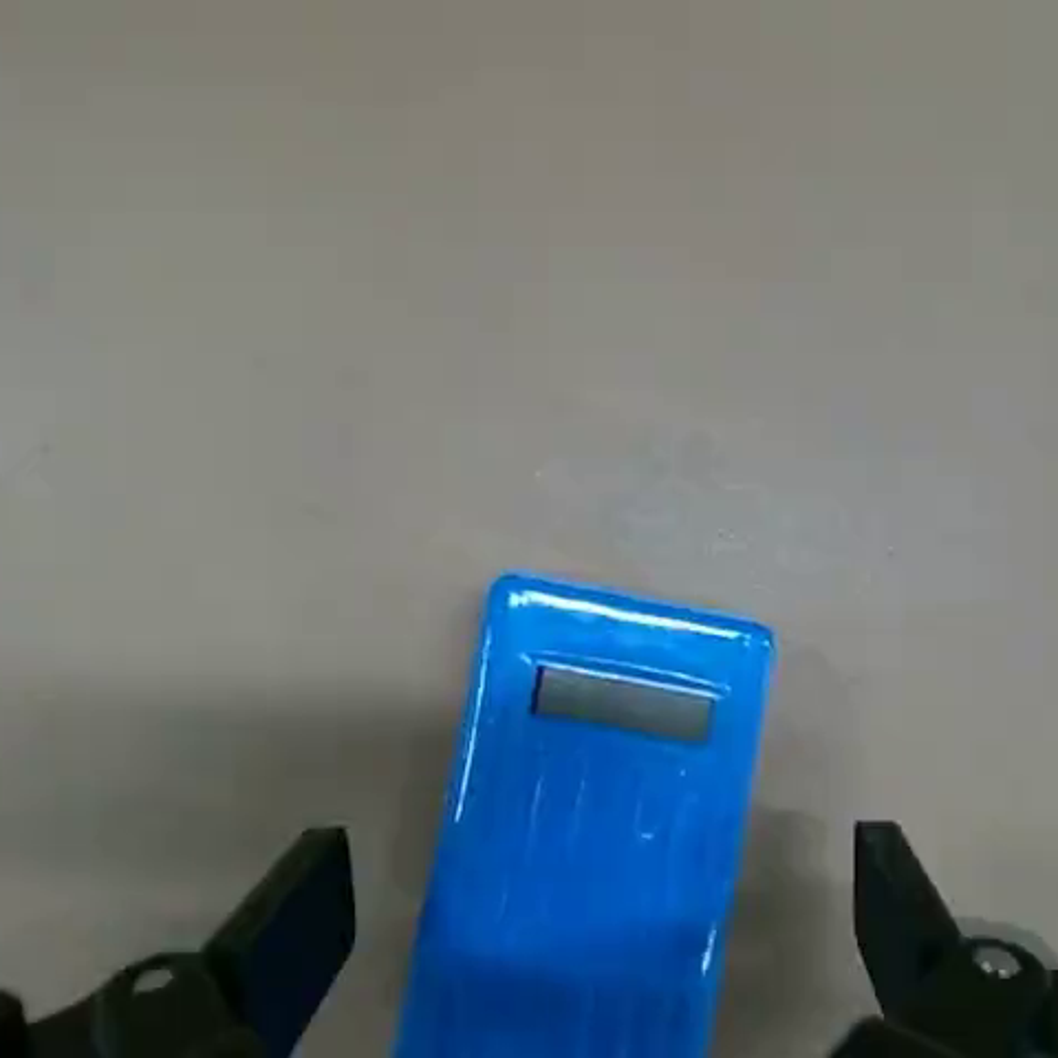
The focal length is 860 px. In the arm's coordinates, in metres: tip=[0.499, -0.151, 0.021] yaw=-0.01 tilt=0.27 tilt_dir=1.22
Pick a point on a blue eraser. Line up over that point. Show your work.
Blue eraser: at (574, 920)
Going straight down, the gripper lands at: (610, 831)
Gap right in the image: about -0.007 m
Gap up in the image: about -0.011 m
Image right, in the arm's axes = (cos(yaw), sin(yaw)) = (cos(-0.01), sin(-0.01)) = (1.000, -0.010)
Image up, in the arm's axes = (-sin(yaw), cos(yaw)) = (0.010, 1.000)
Move = gap right * image right + gap up * image up = -0.007 * (1.000, -0.010) + (-0.011) * (0.010, 1.000) = (-0.007, -0.011) m
New position = tip + move = (0.499, -0.151) + (-0.007, -0.011) = (0.492, -0.162) m
Length of the move = sqrt((-0.007)^2 + (-0.011)^2) = 0.013 m
Lined up before the move (within 0.02 m)? 0.013 < 0.02, so yes
